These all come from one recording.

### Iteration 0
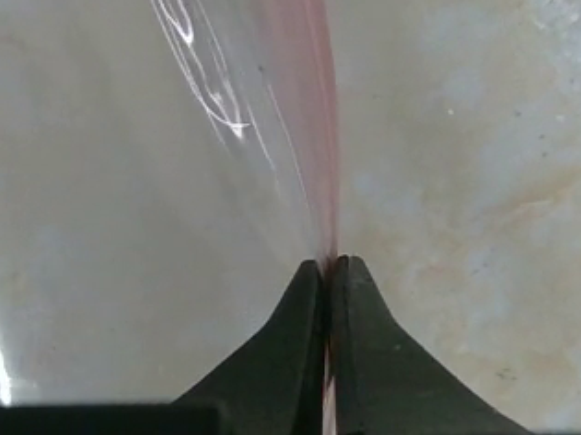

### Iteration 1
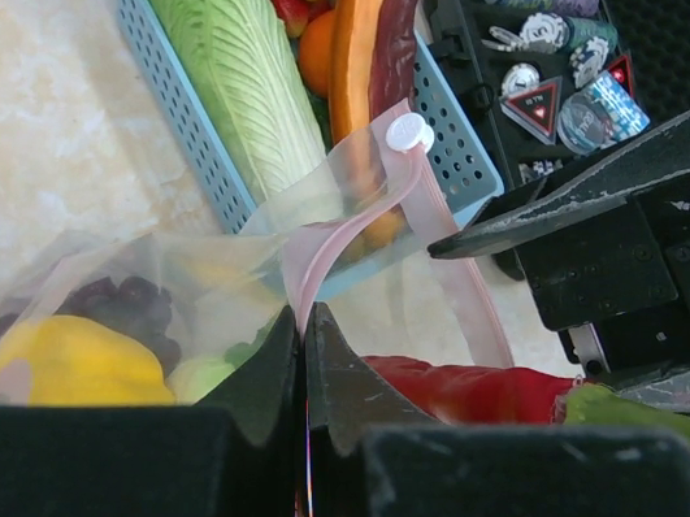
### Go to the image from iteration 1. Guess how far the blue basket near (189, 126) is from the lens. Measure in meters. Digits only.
0.399

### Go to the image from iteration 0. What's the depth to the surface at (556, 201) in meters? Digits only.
0.195

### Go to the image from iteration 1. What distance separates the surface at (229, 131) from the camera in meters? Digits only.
0.366

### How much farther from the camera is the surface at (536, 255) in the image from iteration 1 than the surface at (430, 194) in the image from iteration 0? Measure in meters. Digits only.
0.041

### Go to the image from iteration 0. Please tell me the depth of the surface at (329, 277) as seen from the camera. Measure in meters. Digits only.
0.135

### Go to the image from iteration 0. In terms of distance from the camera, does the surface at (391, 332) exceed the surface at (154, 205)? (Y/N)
N

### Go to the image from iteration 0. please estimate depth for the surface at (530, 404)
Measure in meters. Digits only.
0.204

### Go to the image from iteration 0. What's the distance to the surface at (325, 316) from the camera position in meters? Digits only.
0.116

